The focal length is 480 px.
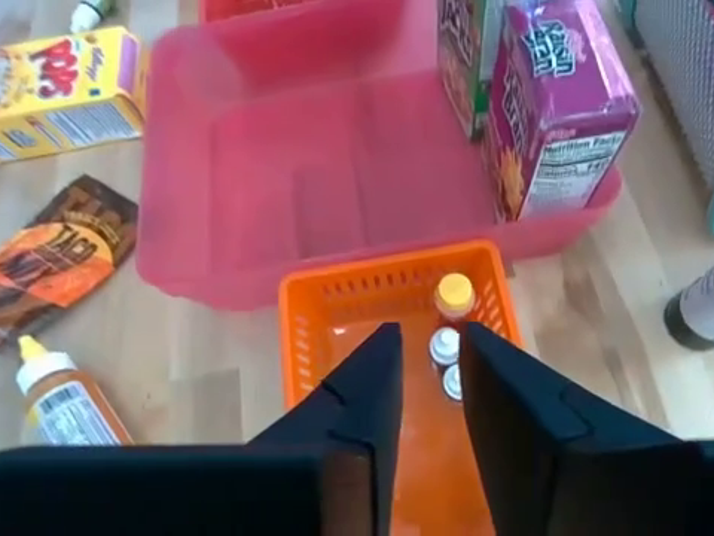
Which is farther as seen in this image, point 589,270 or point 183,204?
point 183,204

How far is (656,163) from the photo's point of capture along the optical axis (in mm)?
306

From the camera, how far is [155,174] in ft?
0.941

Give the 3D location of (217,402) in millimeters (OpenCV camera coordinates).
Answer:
(-81, 79, 291)

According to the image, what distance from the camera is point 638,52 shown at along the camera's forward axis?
34.0 cm

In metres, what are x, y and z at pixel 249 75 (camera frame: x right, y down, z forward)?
(-0.079, -0.143, 0.363)

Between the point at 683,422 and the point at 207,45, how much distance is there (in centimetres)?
37.2

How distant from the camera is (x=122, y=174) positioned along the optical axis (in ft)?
1.209

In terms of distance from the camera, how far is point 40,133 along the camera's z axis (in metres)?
0.365

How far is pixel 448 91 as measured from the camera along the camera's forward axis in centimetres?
34.2

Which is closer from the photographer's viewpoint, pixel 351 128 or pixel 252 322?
pixel 252 322

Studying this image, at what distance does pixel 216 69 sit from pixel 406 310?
222 millimetres

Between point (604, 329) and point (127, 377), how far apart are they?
0.288 m

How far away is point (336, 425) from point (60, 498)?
0.104ft

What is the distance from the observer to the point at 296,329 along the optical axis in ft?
0.820

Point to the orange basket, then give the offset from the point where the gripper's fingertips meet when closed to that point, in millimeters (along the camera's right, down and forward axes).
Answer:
[323,335], offset (-38, 22, 178)

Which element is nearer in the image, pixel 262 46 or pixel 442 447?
pixel 442 447

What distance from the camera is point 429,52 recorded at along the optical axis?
0.355 metres
